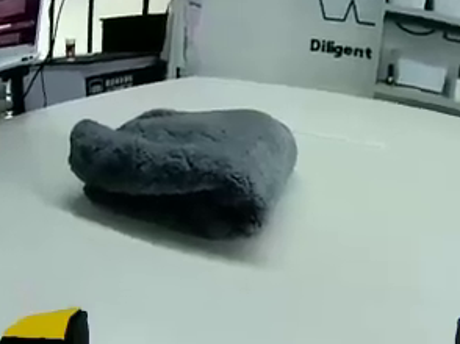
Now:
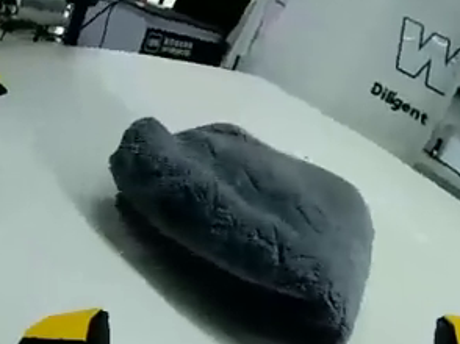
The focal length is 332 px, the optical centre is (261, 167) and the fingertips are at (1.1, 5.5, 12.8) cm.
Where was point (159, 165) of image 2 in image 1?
[96, 143]
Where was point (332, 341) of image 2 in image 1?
[252, 213]
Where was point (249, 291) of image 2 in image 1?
[181, 202]
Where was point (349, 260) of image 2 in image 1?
[250, 151]
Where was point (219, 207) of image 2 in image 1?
[140, 150]
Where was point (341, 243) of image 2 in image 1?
[242, 142]
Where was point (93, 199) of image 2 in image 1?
[67, 198]
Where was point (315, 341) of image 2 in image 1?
[240, 218]
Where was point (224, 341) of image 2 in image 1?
[180, 248]
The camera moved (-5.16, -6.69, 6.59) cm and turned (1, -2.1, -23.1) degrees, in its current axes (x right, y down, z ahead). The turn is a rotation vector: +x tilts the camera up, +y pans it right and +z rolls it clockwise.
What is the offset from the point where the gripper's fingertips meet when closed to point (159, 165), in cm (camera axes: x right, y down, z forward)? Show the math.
Match in image 1: (96, 143)
Lens distortion: too large to triangulate
Depth ~ 19.9 cm
Right of the camera ~ -6.3 cm
Down from the camera ~ -0.1 cm
From the fingertips = (right, down, depth) - fingertips = (-6.3, -0.1, 19.9) - (1.1, 5.5, 12.8) = (-7.4, -5.6, 7.1) cm
Between the fingers? no
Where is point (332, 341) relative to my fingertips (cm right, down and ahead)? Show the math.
Match in image 1: (252, 213)
Lens distortion: too large to triangulate
Depth ~ 16.8 cm
Right of the camera ~ 4.0 cm
Down from the camera ~ 10.0 cm
From the fingertips = (right, down, depth) - fingertips = (4.0, 10.0, 16.8) - (1.1, 5.5, 12.8) = (2.9, 4.5, 4.0) cm
Between the fingers? no
